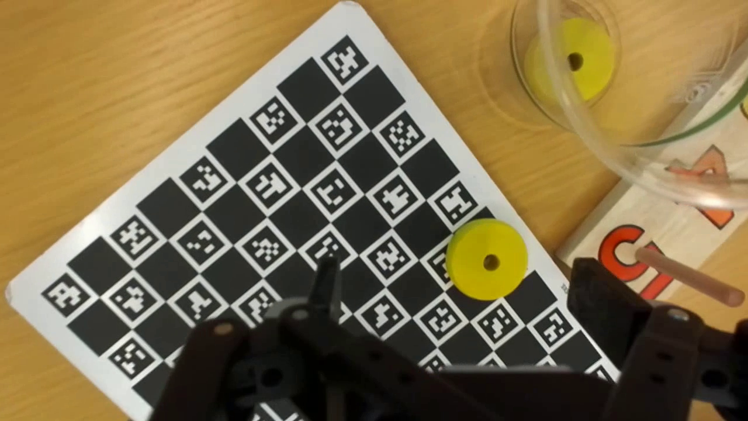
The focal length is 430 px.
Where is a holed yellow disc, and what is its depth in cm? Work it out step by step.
Position in the image: (487, 250)
Edge pixels: (486, 218), (486, 300)
Size in pixels = 300 − 218 = 82 px
Actual size ≈ 3.7 cm
Depth = focal length × actual size ÷ size in pixels = 430 × 3.7 ÷ 82 = 19.4 cm
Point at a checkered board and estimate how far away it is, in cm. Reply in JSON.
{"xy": [325, 167], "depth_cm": 19.0}
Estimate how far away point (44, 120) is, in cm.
19.3
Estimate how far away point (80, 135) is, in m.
0.20
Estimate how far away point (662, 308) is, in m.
0.12
